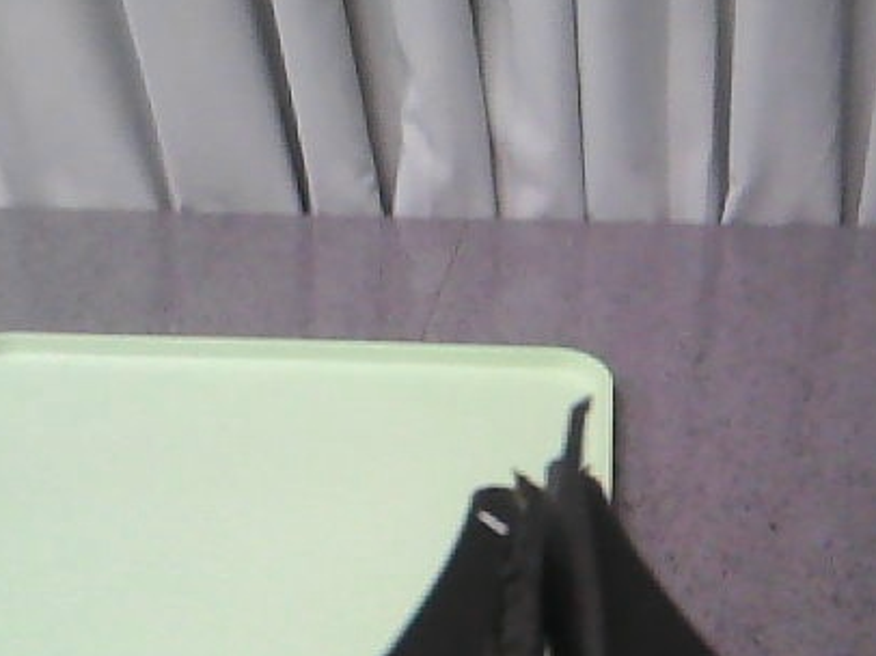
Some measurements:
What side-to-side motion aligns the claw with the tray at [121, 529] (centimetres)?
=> left 17.8 centimetres
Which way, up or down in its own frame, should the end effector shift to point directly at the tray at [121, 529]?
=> down
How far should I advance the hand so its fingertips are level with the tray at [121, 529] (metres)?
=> 0.296 metres
